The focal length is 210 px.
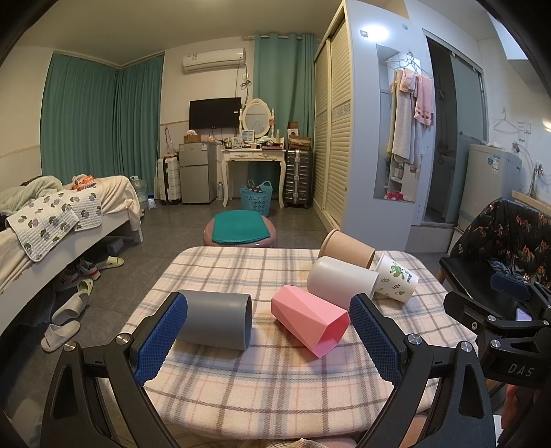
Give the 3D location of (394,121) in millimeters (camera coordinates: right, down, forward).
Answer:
(868, -788, 1102)

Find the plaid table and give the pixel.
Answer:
(276, 396)

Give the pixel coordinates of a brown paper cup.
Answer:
[346, 248]

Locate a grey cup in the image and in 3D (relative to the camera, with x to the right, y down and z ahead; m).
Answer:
[215, 320], at (-0.057, 0.092, 0.216)

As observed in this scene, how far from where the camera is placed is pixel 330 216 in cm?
190.4

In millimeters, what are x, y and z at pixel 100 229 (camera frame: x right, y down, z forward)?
(-1105, -45, 1091)

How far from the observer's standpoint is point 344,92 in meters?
1.340

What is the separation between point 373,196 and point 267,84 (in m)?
2.130

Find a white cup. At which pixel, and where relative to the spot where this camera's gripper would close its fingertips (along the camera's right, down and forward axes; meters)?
(339, 282), offset (0.102, 0.030, 0.155)

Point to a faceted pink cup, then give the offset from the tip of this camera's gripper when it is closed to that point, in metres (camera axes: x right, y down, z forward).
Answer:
(310, 319), offset (0.049, 0.059, 0.094)

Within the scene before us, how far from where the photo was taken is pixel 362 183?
1306mm

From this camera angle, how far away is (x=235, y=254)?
1.539ft

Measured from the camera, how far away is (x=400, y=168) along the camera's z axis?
126.7 cm

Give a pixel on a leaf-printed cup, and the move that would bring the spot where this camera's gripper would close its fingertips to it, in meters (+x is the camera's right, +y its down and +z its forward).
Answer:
(396, 277), offset (0.211, 0.032, 0.166)

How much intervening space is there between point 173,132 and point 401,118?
287.6 cm

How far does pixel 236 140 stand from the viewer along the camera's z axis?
8.222 feet

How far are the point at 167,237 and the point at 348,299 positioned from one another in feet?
5.788

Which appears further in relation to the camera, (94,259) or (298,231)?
(298,231)

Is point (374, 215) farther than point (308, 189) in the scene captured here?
No

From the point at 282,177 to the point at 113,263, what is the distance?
77.18 inches

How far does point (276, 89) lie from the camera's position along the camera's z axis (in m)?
2.333

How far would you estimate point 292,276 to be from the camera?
0.398m

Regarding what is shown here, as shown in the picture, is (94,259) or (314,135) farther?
(314,135)
